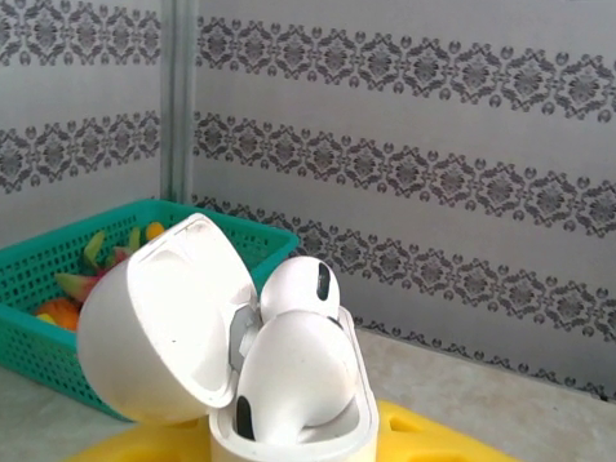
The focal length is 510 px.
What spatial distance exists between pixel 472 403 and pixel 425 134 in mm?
332

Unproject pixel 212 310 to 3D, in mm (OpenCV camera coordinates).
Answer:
(-14, 11, 72)

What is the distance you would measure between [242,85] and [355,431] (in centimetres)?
72.3

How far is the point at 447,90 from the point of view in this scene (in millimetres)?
639

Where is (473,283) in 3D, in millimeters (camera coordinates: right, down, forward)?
(224, 71, 697)

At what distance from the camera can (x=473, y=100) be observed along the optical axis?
632 millimetres

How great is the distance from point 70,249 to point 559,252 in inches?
24.22

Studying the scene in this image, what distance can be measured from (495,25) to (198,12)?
40.2 centimetres

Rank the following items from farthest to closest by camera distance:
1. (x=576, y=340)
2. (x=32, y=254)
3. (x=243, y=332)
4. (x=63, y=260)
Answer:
1. (x=576, y=340)
2. (x=63, y=260)
3. (x=32, y=254)
4. (x=243, y=332)

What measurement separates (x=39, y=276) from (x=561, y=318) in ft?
2.146

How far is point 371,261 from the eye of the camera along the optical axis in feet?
2.435

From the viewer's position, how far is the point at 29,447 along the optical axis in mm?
430

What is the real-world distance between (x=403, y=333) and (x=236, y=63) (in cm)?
46.1

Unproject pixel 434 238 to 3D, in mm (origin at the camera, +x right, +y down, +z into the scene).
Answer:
(172, 10, 698)

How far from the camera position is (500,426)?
0.532 m

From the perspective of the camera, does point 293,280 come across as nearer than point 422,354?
Yes

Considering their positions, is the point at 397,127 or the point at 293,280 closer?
the point at 293,280

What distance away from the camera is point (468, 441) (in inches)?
2.77

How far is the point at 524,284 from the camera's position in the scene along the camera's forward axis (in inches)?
26.45

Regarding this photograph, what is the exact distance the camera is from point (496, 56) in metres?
0.609

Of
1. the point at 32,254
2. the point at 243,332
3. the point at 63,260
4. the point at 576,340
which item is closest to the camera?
the point at 243,332

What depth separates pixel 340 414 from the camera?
62 millimetres

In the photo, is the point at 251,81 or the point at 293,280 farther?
the point at 251,81
